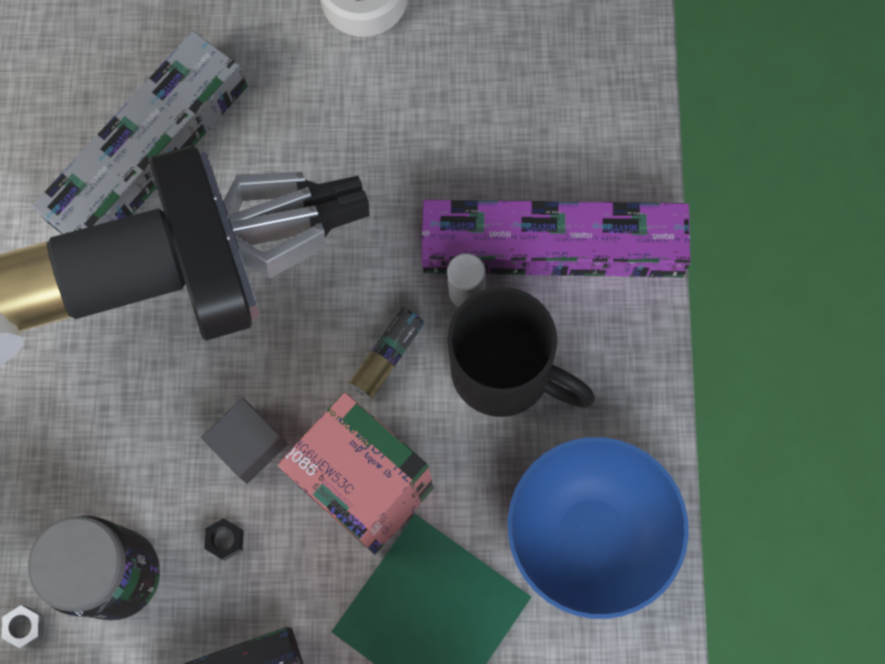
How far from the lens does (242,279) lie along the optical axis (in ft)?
2.83

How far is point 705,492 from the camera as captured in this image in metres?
1.86

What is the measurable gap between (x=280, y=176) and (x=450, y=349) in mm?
167

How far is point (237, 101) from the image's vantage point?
1042 millimetres

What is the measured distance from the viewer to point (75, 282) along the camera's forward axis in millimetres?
846

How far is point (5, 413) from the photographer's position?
98.4 centimetres

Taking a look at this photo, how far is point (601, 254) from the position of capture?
96.2cm

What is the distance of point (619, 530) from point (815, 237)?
1130 mm

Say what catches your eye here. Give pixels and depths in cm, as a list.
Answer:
- jar (93, 568): 84.9 cm

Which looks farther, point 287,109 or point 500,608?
point 287,109

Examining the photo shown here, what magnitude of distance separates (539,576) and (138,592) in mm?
278

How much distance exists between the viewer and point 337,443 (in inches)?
33.52

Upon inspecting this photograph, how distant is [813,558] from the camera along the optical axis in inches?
72.23

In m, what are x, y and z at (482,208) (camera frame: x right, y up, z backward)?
(0.030, 0.091, -0.973)

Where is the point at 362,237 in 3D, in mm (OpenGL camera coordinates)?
(-61, 73, -1010)

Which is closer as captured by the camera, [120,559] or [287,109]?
[120,559]

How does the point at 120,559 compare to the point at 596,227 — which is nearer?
the point at 120,559

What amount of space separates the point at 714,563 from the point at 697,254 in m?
0.46
